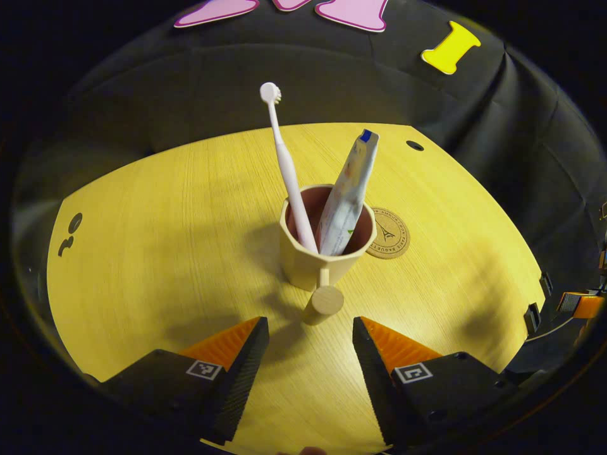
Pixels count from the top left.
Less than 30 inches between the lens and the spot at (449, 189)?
Yes
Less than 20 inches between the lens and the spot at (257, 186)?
Yes
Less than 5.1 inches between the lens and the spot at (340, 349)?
No
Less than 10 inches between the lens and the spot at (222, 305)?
Yes
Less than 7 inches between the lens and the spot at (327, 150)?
No
